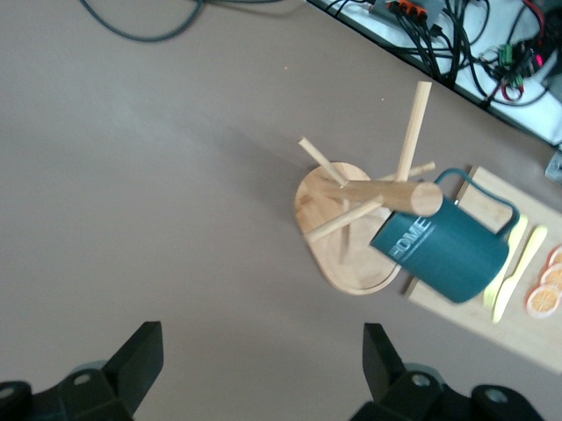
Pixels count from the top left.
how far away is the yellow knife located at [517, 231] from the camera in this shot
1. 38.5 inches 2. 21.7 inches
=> 2.
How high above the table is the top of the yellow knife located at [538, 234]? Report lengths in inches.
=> 1.0 inches
